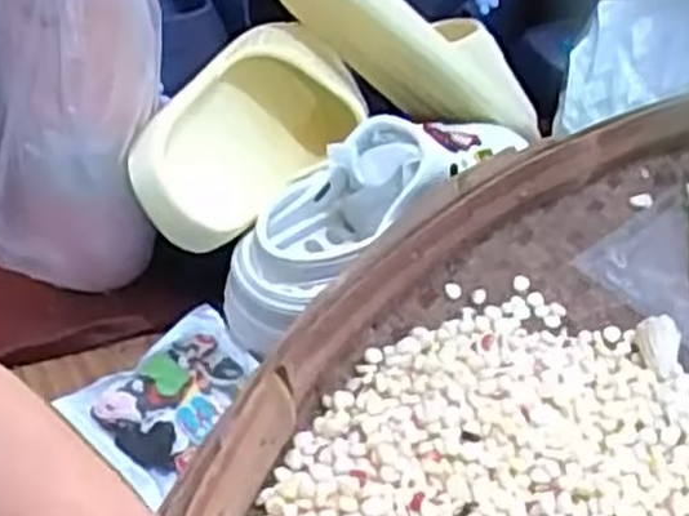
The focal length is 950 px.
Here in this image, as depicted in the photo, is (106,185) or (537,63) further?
(537,63)

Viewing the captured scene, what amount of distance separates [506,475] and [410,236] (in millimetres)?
142

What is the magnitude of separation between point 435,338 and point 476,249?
84 millimetres

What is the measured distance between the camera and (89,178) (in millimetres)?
527

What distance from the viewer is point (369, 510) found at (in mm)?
452

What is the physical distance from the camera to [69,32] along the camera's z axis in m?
0.454

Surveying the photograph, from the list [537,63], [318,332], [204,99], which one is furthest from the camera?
[537,63]

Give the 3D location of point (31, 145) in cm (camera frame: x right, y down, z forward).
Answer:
(-16.5, -5.9, 50.1)

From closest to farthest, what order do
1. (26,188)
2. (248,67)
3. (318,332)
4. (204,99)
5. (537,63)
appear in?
(318,332) < (26,188) < (204,99) < (248,67) < (537,63)

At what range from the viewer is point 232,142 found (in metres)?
0.587

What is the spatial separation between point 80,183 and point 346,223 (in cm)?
18.2

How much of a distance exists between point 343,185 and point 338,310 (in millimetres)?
151

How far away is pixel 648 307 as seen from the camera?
591 millimetres

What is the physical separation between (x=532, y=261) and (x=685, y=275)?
0.102 m

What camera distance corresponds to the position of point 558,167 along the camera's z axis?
62.1 centimetres

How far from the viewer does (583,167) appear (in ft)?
2.097

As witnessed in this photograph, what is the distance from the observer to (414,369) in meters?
0.524

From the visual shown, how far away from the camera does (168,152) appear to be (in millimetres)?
525

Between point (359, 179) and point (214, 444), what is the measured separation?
0.750 feet

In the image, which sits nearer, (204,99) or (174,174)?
(174,174)

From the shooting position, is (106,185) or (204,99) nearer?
(106,185)

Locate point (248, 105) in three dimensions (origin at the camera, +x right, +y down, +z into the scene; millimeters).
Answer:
(-64, -101, 636)

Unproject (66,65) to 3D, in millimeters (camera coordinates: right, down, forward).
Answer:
(-137, -94, 470)
